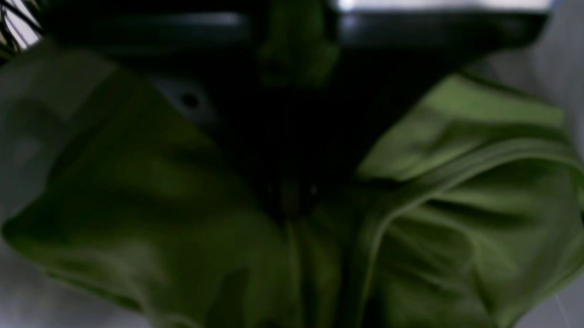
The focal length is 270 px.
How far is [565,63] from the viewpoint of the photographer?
7.63 inches

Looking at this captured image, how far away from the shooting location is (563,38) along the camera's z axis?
0.641 ft

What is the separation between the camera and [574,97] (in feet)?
0.636

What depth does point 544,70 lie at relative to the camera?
18.4cm

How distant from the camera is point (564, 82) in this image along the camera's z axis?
0.625ft
